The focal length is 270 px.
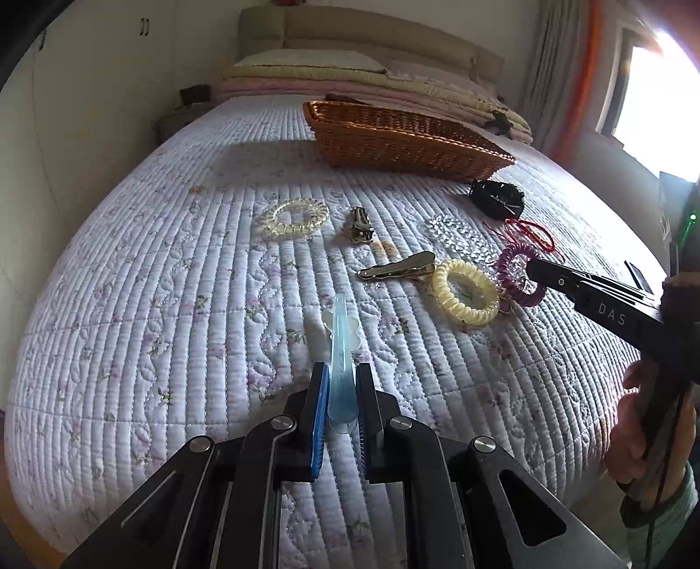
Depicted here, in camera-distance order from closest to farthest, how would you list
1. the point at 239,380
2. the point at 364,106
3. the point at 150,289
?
the point at 239,380
the point at 150,289
the point at 364,106

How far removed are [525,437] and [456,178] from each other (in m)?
0.326

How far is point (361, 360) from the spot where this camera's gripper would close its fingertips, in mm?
13

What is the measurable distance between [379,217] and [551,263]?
152mm

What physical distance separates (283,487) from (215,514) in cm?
4.9

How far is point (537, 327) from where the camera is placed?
0.169 meters

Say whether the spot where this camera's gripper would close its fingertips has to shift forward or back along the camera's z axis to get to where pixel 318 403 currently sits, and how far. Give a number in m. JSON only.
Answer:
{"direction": "back", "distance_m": 0.041}

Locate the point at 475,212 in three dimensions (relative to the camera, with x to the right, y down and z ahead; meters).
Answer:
(0.150, -0.100, 0.273)

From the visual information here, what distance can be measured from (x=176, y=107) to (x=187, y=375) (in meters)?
2.075

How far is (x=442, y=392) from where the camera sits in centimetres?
13.2

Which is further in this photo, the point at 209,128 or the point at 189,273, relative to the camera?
the point at 209,128

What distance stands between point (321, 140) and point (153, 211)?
0.194m

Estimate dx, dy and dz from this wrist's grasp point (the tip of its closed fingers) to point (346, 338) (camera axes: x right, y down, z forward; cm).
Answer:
(0.1, -1.5, 0.7)

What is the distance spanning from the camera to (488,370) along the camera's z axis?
142 mm

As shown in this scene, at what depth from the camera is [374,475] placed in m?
0.066

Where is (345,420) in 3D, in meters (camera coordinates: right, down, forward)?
(0.000, 0.052, 0.109)

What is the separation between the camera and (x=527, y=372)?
0.143 m

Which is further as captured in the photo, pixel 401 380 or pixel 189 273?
pixel 189 273

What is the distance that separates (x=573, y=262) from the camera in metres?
0.247

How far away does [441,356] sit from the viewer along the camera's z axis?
14.6 cm

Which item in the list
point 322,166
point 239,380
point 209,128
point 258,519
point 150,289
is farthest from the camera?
point 209,128

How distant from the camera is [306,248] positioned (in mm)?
191

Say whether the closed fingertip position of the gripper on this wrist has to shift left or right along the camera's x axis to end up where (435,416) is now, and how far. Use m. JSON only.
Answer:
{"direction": "right", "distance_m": 0.046}

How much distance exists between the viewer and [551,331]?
167 mm

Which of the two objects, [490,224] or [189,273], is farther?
[490,224]

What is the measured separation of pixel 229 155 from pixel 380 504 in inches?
15.65

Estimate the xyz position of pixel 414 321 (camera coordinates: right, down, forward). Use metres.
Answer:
(0.042, 0.013, 0.159)
